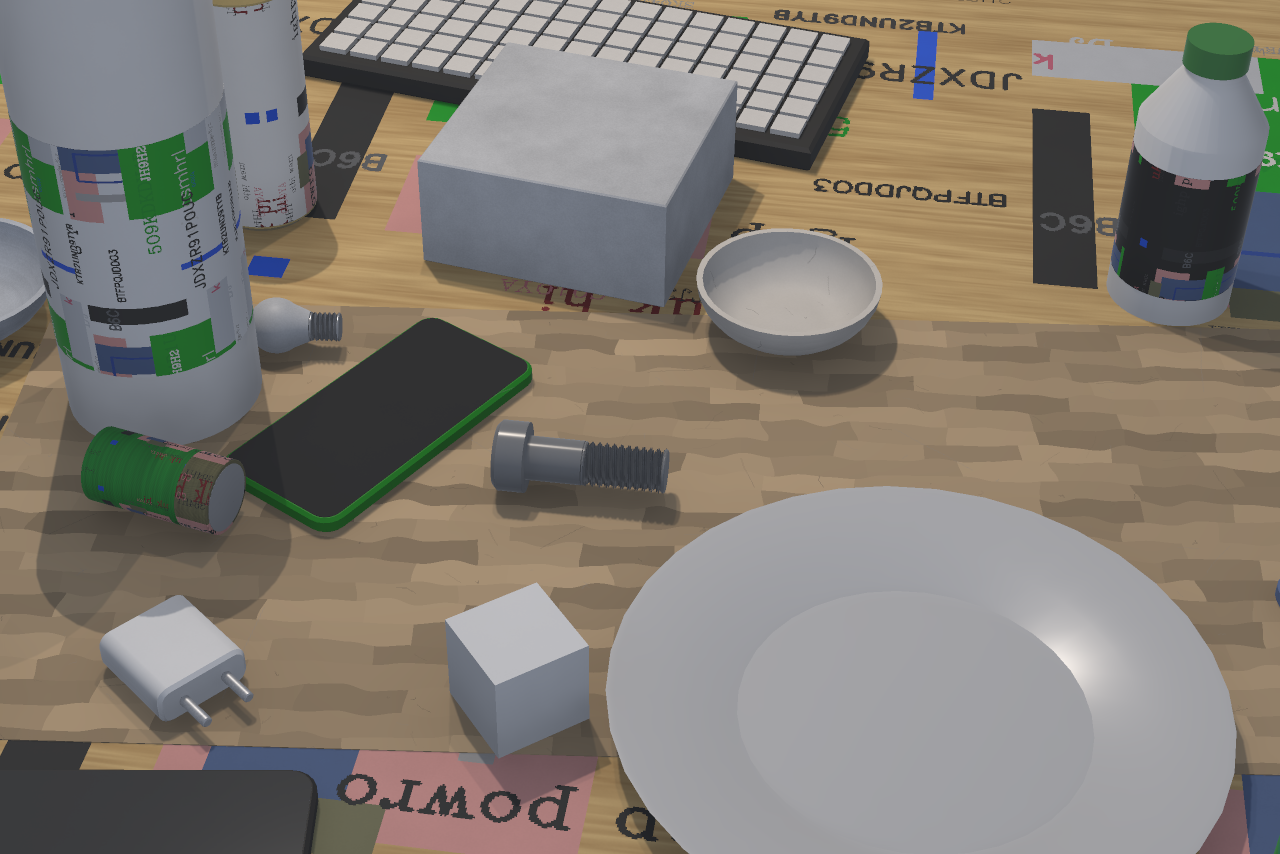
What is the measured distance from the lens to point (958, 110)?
1.162 metres

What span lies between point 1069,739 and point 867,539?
0.125 m

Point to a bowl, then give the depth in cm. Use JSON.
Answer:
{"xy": [788, 290], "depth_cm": 101.8}

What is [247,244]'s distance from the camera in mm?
1052

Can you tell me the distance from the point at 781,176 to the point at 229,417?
33.8 centimetres

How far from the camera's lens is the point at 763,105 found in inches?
44.53

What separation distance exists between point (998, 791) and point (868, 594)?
112mm

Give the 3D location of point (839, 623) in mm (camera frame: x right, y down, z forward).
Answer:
(81, 80, 840)

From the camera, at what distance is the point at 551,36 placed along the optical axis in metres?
1.191

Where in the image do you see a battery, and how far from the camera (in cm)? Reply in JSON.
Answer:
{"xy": [163, 480], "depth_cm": 86.6}

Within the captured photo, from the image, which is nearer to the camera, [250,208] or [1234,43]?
[1234,43]

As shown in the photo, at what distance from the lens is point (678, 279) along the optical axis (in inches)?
40.58

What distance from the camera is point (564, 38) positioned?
118.9 cm

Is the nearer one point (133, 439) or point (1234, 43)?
point (133, 439)

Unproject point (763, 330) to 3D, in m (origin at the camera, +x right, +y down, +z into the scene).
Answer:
(0.057, -0.044, 0.954)

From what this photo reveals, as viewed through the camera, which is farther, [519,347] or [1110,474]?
[519,347]

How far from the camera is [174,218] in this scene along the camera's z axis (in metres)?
0.858

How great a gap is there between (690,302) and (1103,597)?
274mm

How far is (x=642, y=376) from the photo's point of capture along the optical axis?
97.1cm
